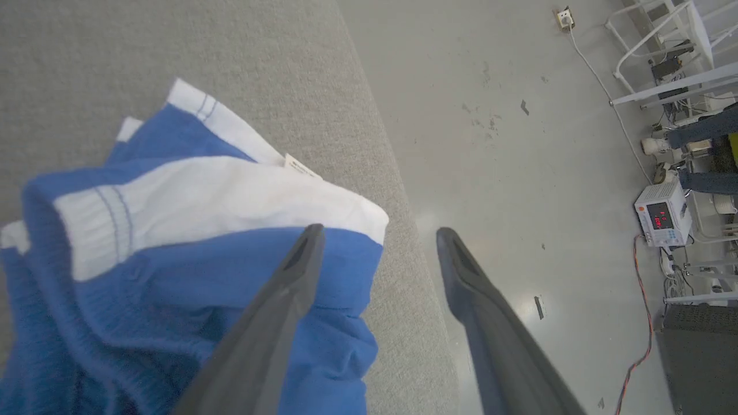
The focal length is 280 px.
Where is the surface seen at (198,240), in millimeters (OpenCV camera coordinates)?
(-79, 16, 131)

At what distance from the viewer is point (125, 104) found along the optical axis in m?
0.134

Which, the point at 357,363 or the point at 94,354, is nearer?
the point at 94,354

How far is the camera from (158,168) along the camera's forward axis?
0.421 feet

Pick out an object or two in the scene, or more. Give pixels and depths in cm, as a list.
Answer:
- garment (191, 264): 12.7 cm
- small instrument (663, 217): 153.9 cm
- grey table (87, 52): 12.9 cm
- floor (490, 143): 95.8 cm

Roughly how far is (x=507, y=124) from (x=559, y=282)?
596mm

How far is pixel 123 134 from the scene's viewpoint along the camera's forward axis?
0.131 metres

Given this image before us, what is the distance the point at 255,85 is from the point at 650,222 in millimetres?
2199

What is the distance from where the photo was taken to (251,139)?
0.166 m

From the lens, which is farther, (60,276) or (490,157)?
(490,157)

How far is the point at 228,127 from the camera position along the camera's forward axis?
160 mm

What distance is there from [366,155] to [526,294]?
91.8 cm

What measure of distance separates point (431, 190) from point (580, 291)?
0.774m

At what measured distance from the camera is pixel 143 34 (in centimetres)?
14.5

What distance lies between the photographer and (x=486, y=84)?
3.317 feet

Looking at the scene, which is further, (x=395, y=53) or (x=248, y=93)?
(x=395, y=53)

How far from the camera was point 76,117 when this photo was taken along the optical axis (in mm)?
121

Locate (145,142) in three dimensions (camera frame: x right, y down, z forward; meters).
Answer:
(-0.107, -0.031, 0.134)
